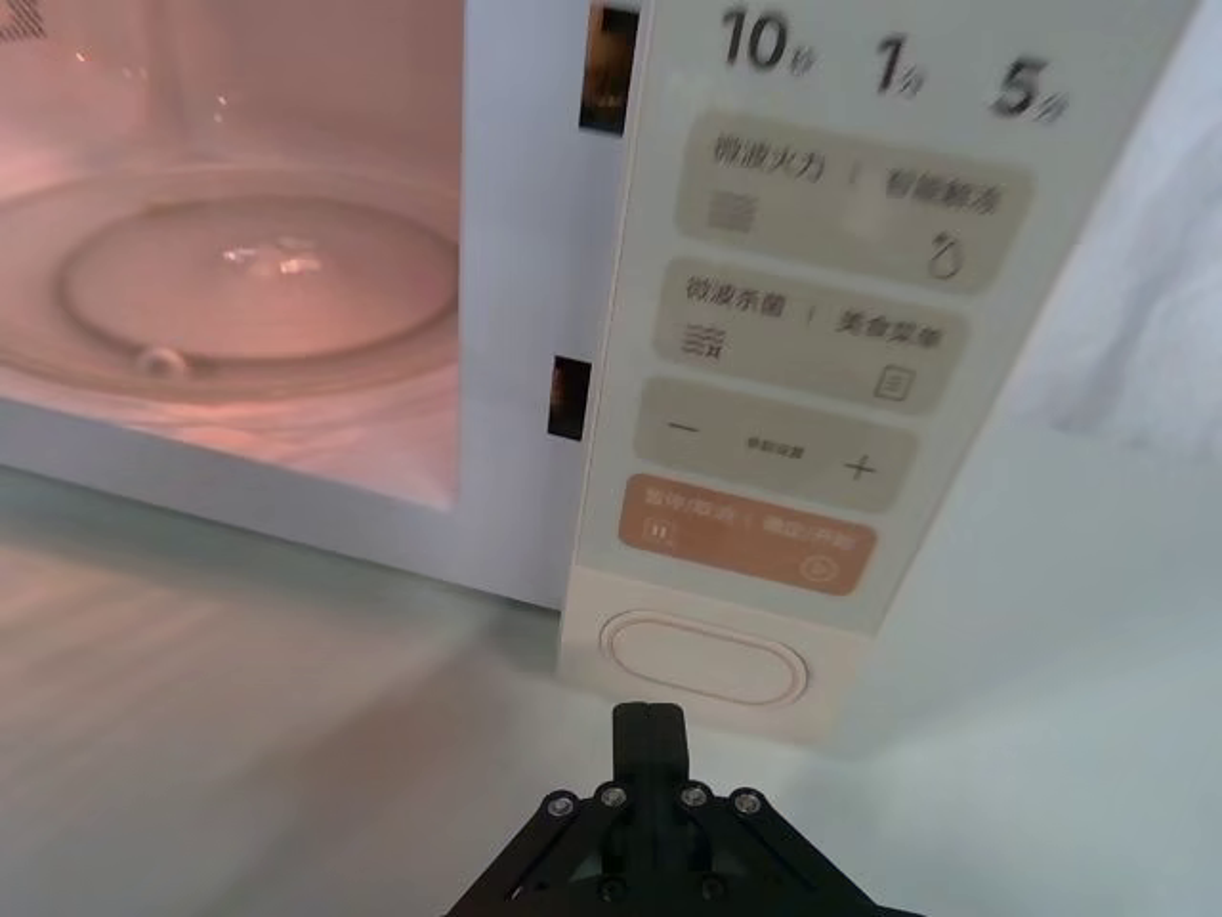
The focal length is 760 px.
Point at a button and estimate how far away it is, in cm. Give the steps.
Position in the image: (694, 658)
Endpoints: (602, 632), (806, 687)
Span in pixels = √((806 − 602)² + (687 − 632)²) = 211 px
True span ≈ 5.8 cm
Depth = focal length × true span / span in pixels = 760 × 5.8 / 211 = 20.9 cm
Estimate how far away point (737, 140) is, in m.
0.133
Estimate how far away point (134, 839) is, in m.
0.190
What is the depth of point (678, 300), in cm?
15.2
